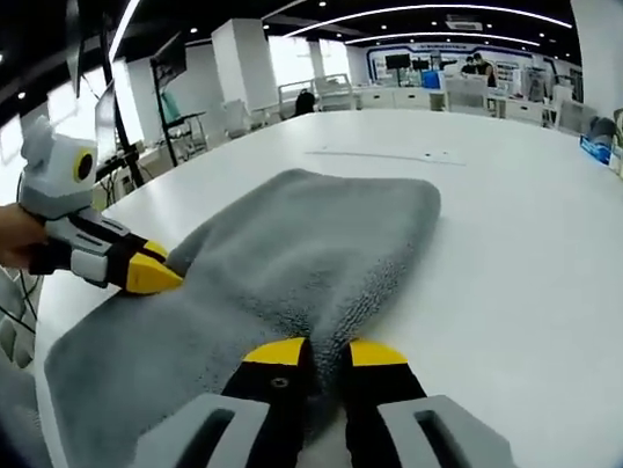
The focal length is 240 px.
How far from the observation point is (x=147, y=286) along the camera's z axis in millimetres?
156

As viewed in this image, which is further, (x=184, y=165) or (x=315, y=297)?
(x=184, y=165)

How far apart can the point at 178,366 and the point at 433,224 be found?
0.194 metres

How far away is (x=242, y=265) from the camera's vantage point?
0.535ft

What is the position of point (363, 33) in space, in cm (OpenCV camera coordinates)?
(144.7, -584.7, 521.8)

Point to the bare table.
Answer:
[539,273]

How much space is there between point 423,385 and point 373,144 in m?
0.428

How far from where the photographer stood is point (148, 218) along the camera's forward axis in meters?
0.348

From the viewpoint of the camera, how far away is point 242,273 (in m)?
0.156

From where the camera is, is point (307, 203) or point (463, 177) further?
point (463, 177)

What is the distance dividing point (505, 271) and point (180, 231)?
1.118ft

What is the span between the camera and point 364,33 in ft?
17.113

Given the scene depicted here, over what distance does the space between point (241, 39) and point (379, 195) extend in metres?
4.782

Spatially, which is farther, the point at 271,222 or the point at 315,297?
the point at 271,222

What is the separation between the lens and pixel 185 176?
521mm

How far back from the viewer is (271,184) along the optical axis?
0.236 m

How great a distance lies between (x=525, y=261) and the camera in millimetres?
135

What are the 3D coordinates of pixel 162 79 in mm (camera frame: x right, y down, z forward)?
(-1214, -1234, 1405)
